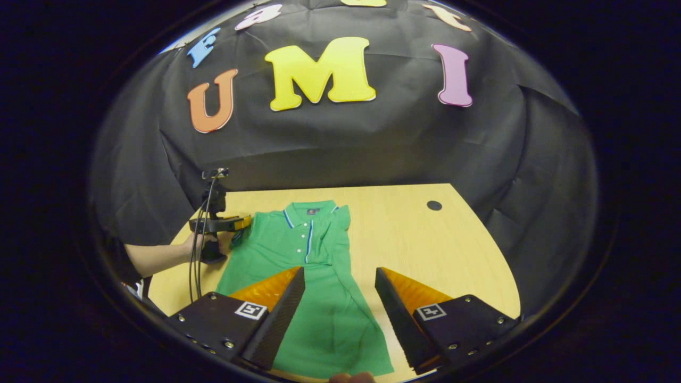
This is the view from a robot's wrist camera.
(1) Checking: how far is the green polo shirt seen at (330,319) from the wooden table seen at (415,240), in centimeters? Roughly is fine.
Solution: 30
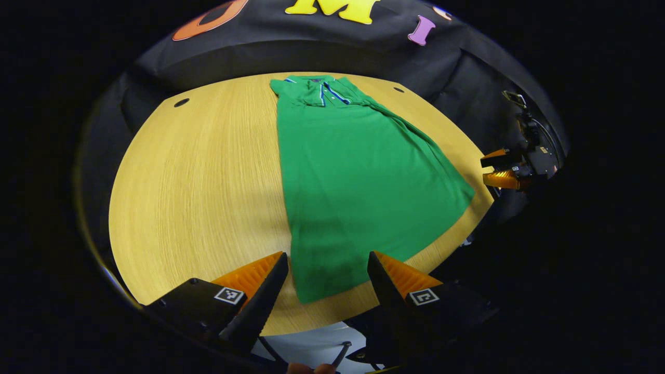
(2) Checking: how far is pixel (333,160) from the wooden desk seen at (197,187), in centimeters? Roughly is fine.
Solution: 20
